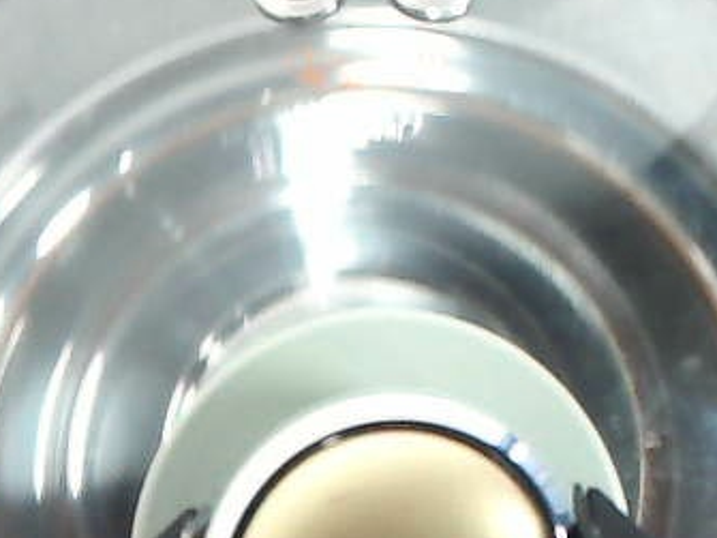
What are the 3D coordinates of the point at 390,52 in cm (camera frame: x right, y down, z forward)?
(0.6, -4.2, 18.8)

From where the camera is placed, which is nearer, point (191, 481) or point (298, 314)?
point (191, 481)

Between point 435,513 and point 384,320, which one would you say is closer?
point 435,513

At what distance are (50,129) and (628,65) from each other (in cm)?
11.3

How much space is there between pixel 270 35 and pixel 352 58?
16 mm

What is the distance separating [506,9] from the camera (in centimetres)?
18.8

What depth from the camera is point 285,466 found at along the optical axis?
110 millimetres

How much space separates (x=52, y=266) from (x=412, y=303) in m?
0.072

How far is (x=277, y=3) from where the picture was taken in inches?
7.38

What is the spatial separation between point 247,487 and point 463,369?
3.6 cm

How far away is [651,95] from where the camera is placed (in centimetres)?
19.3

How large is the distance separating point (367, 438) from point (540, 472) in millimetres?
21

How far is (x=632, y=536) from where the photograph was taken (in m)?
0.102

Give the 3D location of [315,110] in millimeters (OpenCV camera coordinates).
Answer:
(-8, -31, 191)

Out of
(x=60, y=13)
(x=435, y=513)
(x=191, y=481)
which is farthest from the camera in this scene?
(x=60, y=13)

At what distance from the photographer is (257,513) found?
10.8 cm

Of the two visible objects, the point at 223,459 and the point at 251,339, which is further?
the point at 251,339

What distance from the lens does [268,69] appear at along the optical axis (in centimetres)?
19.1

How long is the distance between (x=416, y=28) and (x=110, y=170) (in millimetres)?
67

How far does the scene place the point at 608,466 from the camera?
142mm

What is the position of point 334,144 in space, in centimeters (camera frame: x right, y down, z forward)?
(-0.5, -2.4, 19.2)

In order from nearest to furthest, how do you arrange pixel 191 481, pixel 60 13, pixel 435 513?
pixel 435 513 < pixel 191 481 < pixel 60 13

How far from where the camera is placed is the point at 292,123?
19.2cm
